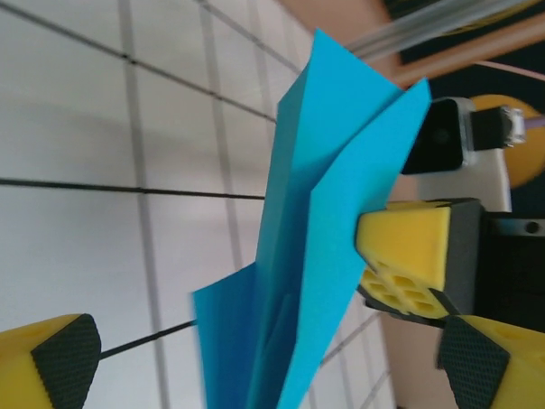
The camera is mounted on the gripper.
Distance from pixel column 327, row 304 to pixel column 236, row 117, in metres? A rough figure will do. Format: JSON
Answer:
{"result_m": 0.28}
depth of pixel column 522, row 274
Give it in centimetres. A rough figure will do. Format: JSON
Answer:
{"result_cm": 17}
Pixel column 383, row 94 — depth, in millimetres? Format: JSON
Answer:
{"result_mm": 155}
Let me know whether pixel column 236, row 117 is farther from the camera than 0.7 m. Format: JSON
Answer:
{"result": false}
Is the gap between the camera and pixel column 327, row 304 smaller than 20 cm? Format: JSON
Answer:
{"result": true}
